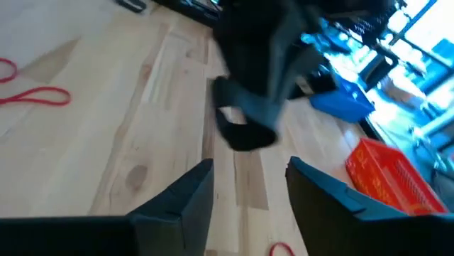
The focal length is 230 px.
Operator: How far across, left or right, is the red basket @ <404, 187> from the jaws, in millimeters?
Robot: 291 millimeters to the right, approximately.
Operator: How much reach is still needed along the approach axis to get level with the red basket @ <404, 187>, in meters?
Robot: Around 0.243 meters forward.
